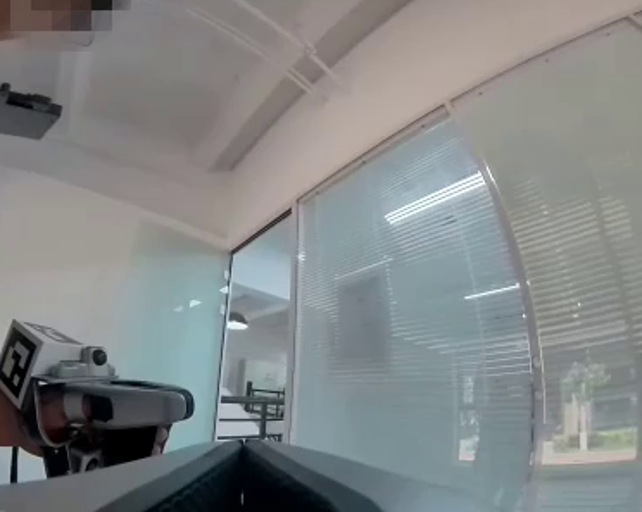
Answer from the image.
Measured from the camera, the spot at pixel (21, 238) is 106 cm away.
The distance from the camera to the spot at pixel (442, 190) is 111 cm.
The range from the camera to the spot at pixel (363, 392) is 100 cm.
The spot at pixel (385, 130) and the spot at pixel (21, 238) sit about 239 cm from each other.
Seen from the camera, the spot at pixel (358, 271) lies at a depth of 127 cm.
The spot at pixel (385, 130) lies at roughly 144 cm from the camera.
